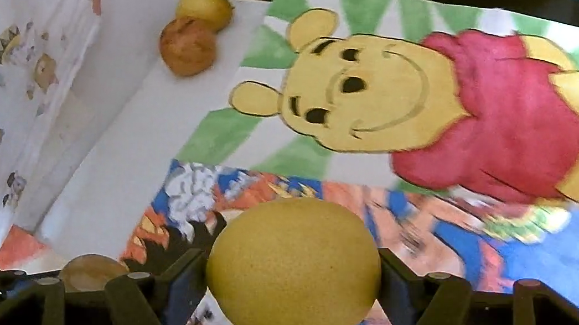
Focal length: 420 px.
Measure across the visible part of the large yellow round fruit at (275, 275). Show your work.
Physical span ≈ 5.0 cm
Endpoints: (209, 288), (378, 256)
Span in the image = √((378 − 209)² + (288 − 256)²) = 172 px
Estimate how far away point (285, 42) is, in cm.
42.5
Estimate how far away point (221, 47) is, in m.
0.46
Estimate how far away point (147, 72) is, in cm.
47.2
